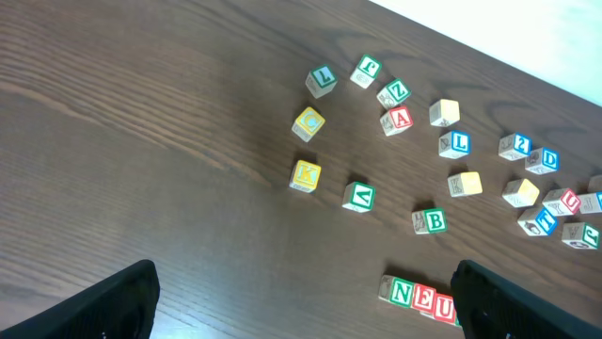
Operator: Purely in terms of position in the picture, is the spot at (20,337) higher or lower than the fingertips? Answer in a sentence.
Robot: The spot at (20,337) is lower in the picture.
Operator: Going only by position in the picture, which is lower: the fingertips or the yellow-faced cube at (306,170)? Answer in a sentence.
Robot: The fingertips are lower in the picture.
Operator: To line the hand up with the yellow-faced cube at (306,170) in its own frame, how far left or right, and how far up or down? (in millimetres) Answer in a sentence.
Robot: To line the gripper up with the yellow-faced cube at (306,170) in its own frame, it should move 4mm right and 96mm down.
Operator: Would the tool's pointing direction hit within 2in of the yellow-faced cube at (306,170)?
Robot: nope
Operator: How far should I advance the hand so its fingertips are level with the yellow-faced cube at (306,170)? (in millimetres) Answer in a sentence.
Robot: In the gripper's forward direction, the gap from the tips to the yellow-faced cube at (306,170) measures 269mm.
